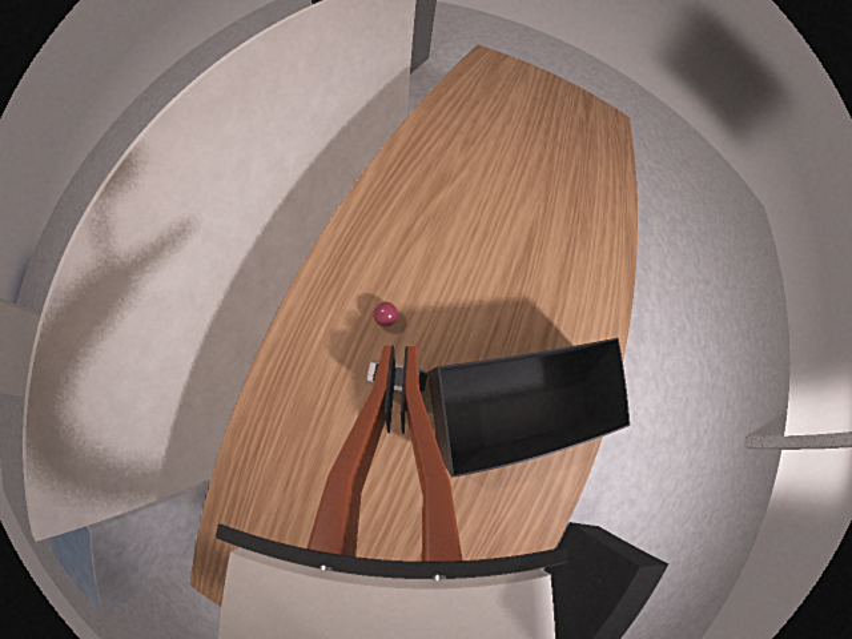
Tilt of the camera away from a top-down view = 14 deg
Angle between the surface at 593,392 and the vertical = 0 deg
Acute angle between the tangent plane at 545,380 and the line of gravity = 90 deg
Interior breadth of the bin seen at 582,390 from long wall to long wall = 133mm
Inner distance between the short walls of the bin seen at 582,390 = 277mm
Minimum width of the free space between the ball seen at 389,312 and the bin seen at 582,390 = 92mm
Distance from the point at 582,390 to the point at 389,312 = 374mm
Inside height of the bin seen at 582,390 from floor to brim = 119mm
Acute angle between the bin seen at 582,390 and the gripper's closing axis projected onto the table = 9 deg
